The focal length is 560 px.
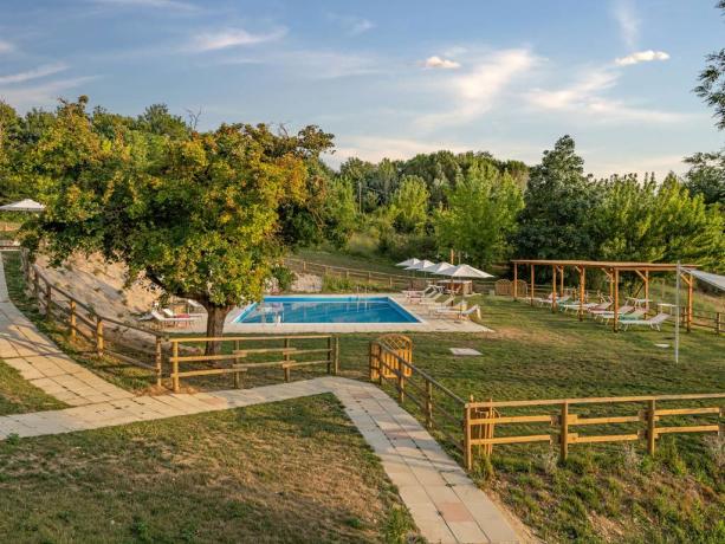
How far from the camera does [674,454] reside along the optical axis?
28.8 ft

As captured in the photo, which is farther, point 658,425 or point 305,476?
point 658,425

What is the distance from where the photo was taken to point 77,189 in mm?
10602

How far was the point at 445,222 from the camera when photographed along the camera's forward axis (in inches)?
1569

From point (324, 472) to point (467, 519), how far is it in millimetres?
2029

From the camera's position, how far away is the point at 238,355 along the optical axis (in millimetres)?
11828

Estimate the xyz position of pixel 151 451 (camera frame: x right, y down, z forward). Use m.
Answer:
(-2.97, 2.53, 7.90)

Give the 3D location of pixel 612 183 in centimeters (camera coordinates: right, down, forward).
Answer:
(1769, -624, 3969)

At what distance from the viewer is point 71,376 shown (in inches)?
457

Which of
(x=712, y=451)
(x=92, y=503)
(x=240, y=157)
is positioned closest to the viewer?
(x=92, y=503)

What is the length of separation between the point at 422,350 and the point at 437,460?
827 cm

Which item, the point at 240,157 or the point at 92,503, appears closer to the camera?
the point at 92,503

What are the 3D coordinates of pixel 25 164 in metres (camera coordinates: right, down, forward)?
(-6.65, -2.11, 11.05)

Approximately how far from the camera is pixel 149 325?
20219mm

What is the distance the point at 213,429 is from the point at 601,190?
3549 centimetres

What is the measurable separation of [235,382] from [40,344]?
5111mm

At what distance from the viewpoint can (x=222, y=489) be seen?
6.78m

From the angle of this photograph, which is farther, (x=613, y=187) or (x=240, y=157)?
(x=613, y=187)

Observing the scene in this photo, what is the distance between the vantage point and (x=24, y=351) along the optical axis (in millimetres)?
12656

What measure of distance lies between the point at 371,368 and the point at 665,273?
23640mm

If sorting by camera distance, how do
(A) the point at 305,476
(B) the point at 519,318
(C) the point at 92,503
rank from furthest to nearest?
(B) the point at 519,318, (A) the point at 305,476, (C) the point at 92,503

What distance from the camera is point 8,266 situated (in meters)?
23.1

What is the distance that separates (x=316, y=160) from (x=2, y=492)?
9248mm
